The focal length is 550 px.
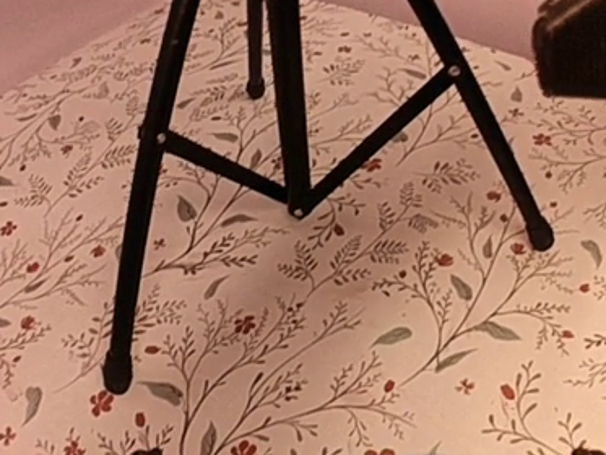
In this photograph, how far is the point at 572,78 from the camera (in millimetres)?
89

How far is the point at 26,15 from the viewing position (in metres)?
0.600

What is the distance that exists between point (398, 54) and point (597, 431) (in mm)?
447

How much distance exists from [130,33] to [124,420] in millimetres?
536

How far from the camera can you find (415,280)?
0.366 meters

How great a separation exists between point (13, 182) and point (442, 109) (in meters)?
0.414

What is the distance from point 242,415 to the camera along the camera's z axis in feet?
1.005

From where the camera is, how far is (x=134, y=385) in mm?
324

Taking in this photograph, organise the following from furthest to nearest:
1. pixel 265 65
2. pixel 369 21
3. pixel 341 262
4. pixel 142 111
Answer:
pixel 369 21, pixel 265 65, pixel 142 111, pixel 341 262

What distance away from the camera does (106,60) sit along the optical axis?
62.6 centimetres

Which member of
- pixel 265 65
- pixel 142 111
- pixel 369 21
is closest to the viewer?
pixel 142 111

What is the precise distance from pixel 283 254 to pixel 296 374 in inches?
3.85

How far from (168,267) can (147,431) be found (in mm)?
126

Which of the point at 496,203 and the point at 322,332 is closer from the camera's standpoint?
the point at 322,332

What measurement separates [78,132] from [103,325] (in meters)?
0.247

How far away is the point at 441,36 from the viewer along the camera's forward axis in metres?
0.282

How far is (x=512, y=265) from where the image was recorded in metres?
0.367

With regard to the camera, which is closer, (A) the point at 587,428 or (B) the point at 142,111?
(A) the point at 587,428

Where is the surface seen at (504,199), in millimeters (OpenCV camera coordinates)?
(158, -22, 415)

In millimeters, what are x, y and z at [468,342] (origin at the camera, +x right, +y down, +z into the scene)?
(102, 72, 329)

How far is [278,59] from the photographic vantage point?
314mm

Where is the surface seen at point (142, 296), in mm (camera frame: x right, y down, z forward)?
(-112, 48, 372)

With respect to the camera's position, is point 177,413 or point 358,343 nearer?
point 177,413
